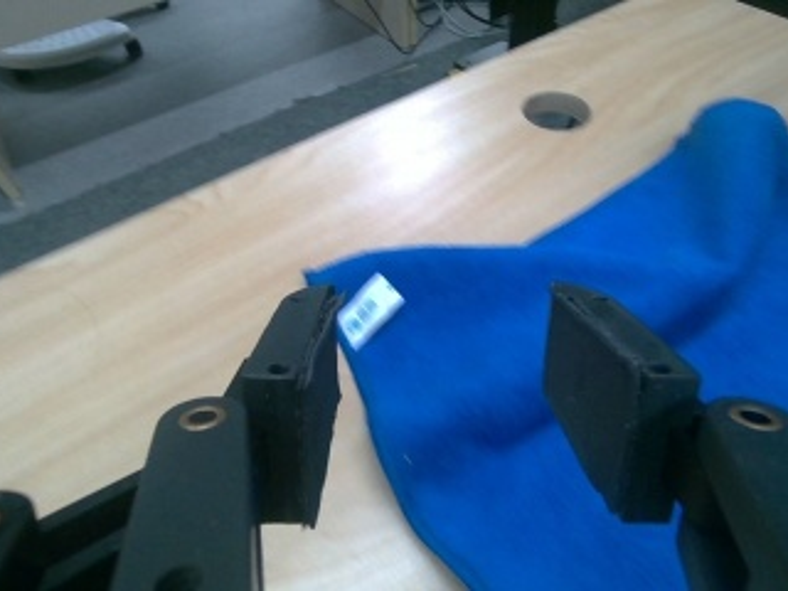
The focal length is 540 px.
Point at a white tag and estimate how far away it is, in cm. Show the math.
Location: (377, 301)
Endpoints: (344, 333), (391, 286)
Span in pixels = √((391 - 344)² + (333 - 286)²) = 66 px
Real span ≈ 3.4 cm
Depth = focal length × real span / span in pixels = 540 × 3.4 / 66 = 27.8 cm
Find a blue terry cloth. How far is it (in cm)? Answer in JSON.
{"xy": [762, 286], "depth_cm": 27.7}
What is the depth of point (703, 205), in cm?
29.1
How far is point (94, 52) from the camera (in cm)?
155.1
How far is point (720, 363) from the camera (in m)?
0.252
